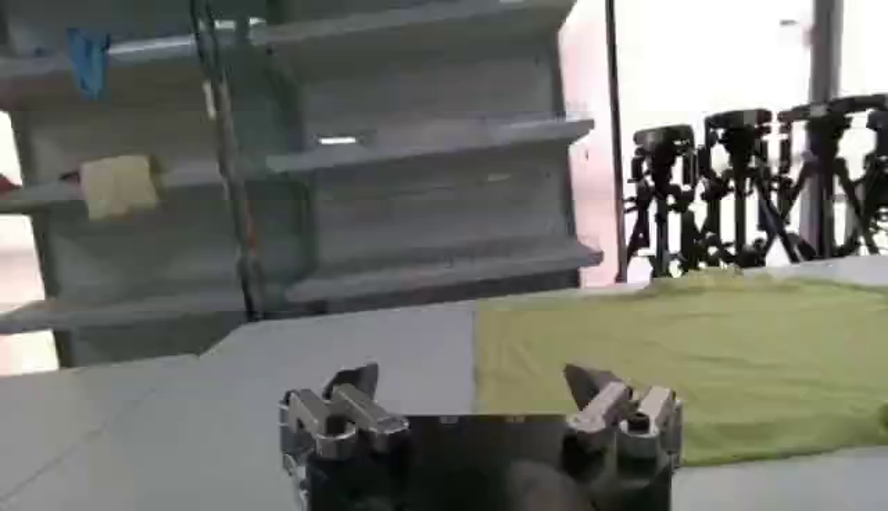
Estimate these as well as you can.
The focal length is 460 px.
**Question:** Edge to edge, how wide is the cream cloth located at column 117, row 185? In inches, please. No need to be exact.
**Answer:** Roughly 8 inches.

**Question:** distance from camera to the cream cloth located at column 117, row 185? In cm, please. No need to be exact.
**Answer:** Roughly 123 centimetres.

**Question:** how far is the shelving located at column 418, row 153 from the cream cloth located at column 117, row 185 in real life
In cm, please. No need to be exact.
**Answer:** Roughly 82 centimetres.

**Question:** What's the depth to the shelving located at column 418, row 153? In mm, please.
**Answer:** Roughly 1214 millimetres.

